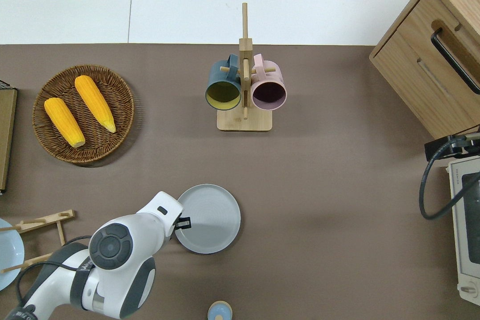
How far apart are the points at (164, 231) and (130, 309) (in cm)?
14.5
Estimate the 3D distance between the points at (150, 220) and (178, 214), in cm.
6.2
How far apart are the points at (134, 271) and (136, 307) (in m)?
0.065
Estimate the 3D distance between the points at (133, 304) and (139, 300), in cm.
1.1
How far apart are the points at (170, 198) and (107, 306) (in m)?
0.220
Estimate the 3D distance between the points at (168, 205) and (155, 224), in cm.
5.5
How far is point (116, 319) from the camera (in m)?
0.521
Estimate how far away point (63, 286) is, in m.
0.508
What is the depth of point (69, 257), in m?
0.531
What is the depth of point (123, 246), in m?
0.483
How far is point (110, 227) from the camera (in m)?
0.494
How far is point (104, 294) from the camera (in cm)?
50.3
